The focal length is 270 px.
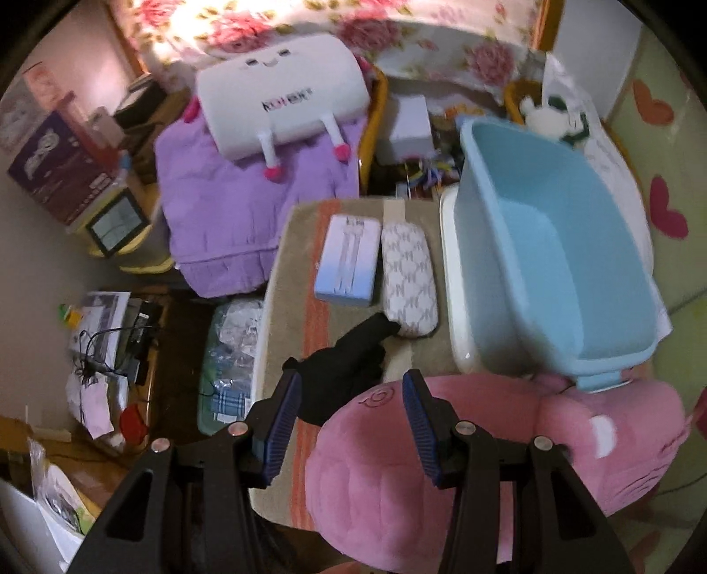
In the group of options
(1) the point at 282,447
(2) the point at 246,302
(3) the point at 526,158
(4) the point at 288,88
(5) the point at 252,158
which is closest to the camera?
(1) the point at 282,447

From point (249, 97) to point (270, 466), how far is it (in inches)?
25.02

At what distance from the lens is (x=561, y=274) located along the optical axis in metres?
0.347

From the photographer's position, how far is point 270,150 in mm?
489

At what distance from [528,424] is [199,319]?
0.853 m

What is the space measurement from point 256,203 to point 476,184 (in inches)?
18.92

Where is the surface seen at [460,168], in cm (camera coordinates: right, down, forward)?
(37.3, -46.0, 77.1)

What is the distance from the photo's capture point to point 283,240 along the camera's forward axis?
0.390m

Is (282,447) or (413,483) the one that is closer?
(282,447)

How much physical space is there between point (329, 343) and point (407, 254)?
0.147 meters

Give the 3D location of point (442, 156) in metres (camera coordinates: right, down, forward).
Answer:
(0.247, -0.393, 0.607)

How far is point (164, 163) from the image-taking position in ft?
1.826

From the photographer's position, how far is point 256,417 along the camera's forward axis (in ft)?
0.272

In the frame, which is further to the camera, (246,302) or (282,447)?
(246,302)

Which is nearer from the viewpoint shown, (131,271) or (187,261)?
(187,261)

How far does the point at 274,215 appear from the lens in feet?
1.877

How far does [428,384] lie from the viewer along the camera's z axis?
21.5 centimetres

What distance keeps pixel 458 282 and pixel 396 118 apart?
0.545 meters

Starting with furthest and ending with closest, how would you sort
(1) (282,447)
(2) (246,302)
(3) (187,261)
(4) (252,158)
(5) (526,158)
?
(2) (246,302), (3) (187,261), (4) (252,158), (5) (526,158), (1) (282,447)

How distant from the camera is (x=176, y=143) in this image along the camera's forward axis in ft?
1.733

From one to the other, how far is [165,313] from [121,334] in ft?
0.510

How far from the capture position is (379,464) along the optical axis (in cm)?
16.6

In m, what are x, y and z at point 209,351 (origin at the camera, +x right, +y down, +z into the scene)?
(-0.399, 0.130, 0.701)
